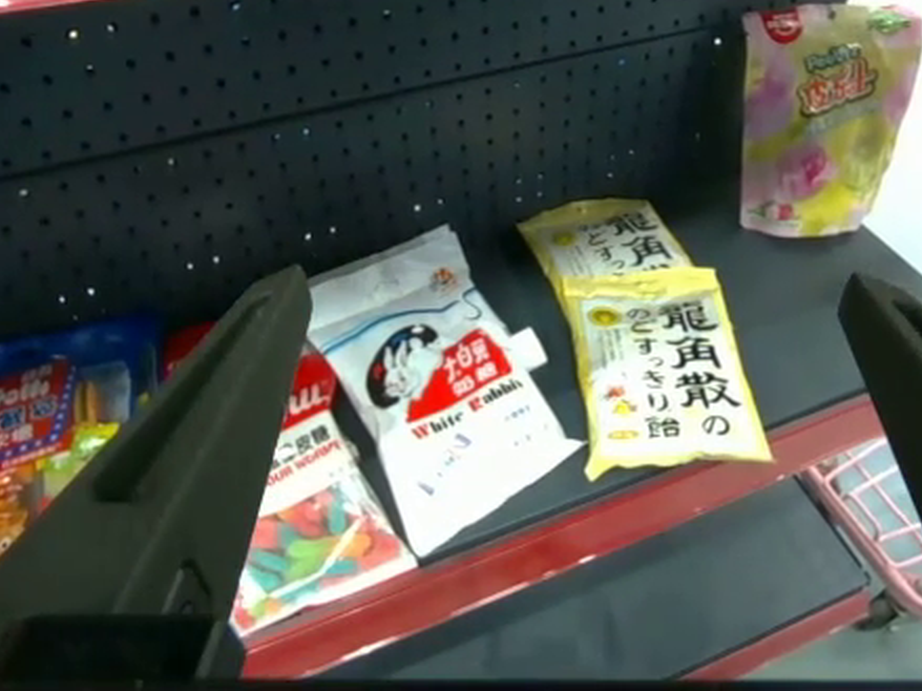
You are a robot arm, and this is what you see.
[request] Is the yellow pouch over 7 inches wide? Answer yes or no.
[reply] no
[request] To be centred horizontally in the shot, must the yellow pouch move to the right or to the left?
[reply] left
